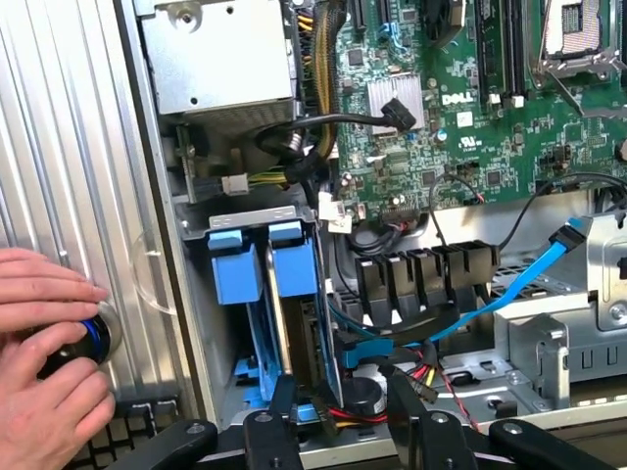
What's the distance to the green motherboard at (460, 109) from the camera position?
A. 15.3 centimetres
B. 22.5 centimetres
C. 33.2 centimetres
=> C
Along the viewing direction, how far away is the grey power supply box at (216, 59)?
A. 8.1 centimetres
B. 26.1 centimetres
C. 12.0 centimetres
D. 17.7 centimetres
=> D
how far is it the point at (301, 61) to the ribbed grey panel at (70, 147)
A. 10.5 centimetres
B. 15.3 centimetres
C. 22.3 centimetres
=> C
Camera-to-point at (454, 361) range?
A. 14.2 centimetres
B. 28.1 centimetres
C. 10.1 centimetres
D. 20.0 centimetres
=> B
Which of the disk at (300, 261) and the bare metal bracket at (608, 263) is the camera farther from?
A. the bare metal bracket
B. the disk
=> A
What distance separates the drive cage at (244, 217) from the bare metal bracket at (608, 263)?
A. 48.0 centimetres
B. 26.0 centimetres
C. 14.1 centimetres
D. 7.6 centimetres
=> B
